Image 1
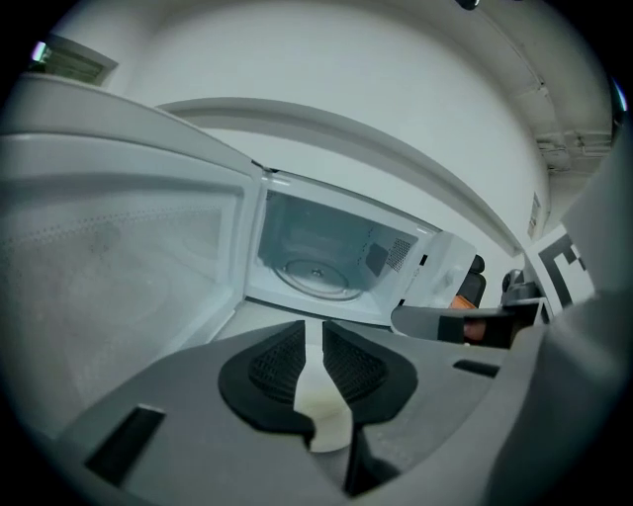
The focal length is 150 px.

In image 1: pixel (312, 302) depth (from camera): 11.2 inches.
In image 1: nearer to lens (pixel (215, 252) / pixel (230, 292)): Pixel (215, 252).
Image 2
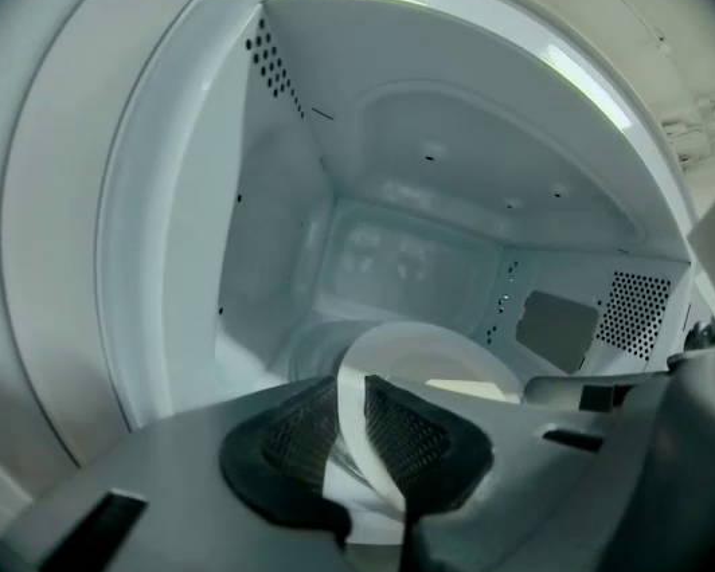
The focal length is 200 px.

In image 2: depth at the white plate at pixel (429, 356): 6.1 inches.
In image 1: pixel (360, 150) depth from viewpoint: 32.5 inches.
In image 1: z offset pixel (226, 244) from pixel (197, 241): 2.0 inches.
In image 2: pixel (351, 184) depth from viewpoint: 8.9 inches.
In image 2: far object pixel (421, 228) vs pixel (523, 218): Pixel (421, 228).
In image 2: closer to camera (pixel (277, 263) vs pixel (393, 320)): Pixel (277, 263).
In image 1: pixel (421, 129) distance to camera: 25.3 inches.
